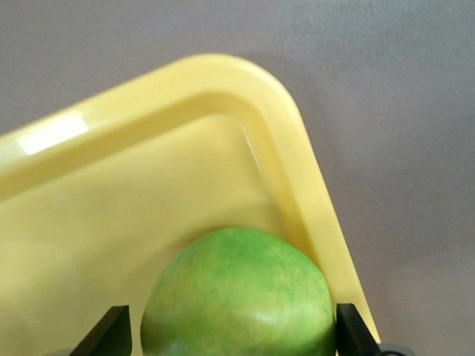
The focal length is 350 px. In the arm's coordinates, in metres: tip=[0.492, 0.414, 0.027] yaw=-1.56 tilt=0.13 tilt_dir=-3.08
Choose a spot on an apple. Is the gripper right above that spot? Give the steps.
Apple: pixel (237, 326)
Spot straight below the gripper: (233, 311)
Offset right in the picture ≈ 0.003 m
Offset up in the picture ≈ 0.022 m (measured in the arm's xy plane; from this camera angle, the point appears below the landing spot)
Picture right, in the arm's axes = (cos(yaw), sin(yaw)) = (cos(-1.56), sin(-1.56)) = (0.011, -1.000)
Picture up, in the arm's axes = (-sin(yaw), cos(yaw)) = (1.000, 0.011)
Move = offset right * picture right + offset up * picture up = 0.003 * (0.011, -1.000) + 0.022 * (1.000, 0.011) = (0.022, -0.003) m
New position = tip + move = (0.492, 0.414) + (0.022, -0.003) = (0.514, 0.411) m
Distance to move = sqrt(0.022^2 + (-0.003)^2) = 0.022 m
Lined up (within 0.02 m)? 0.022 >= 0.02, so no
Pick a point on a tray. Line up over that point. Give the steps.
Tray: pixel (87, 198)
Spot straight below the gripper: (233, 311)
Offset right in the picture ≈ -0.072 m
Offset up in the picture ≈ 0.050 m
Picture right, in the arm's axes = (cos(yaw), sin(yaw)) = (cos(-1.56), sin(-1.56)) = (0.011, -1.000)
Picture up, in the arm's axes = (-sin(yaw), cos(yaw)) = (1.000, 0.011)
Move = offset right * picture right + offset up * picture up = -0.072 * (0.011, -1.000) + 0.050 * (1.000, 0.011) = (0.049, 0.073) m
New position = tip + move = (0.492, 0.414) + (0.049, 0.073) = (0.541, 0.487) m
Distance to move = sqrt(0.049^2 + 0.073^2) = 0.088 m
Lined up before the move (within 0.02 m)? 0.088 >= 0.02, so no
